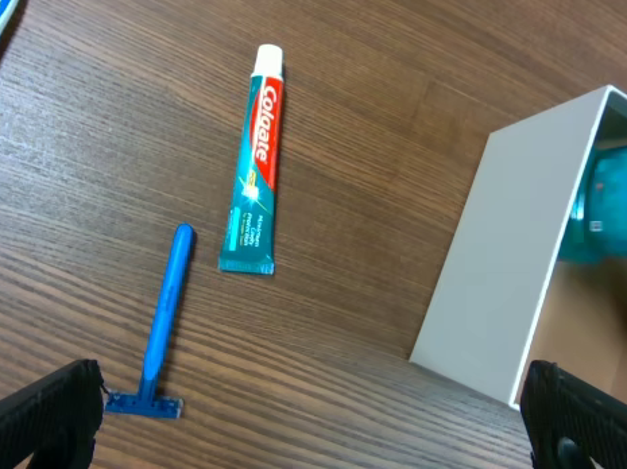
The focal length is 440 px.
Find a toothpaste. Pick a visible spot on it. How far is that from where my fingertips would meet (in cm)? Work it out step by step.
Where the fingertips would meet: pixel (310, 382), depth: about 9.5 cm
Toothpaste: pixel (247, 251), depth: about 27.0 cm
Ahead = object depth - fingertip depth = 27.0 - 9.5 = 17.5 cm
Right of the fingertips: about -4.0 cm
Down from the fingertips: about -1.9 cm
Distance = sqrt(ahead^2 + right^2 + down^2) = sqrt(17.5^2 + (-4.0)^2 + (-1.9)^2) = 18.1 cm
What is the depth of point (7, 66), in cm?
25.0
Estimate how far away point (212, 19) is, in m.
0.286
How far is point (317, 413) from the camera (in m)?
0.284
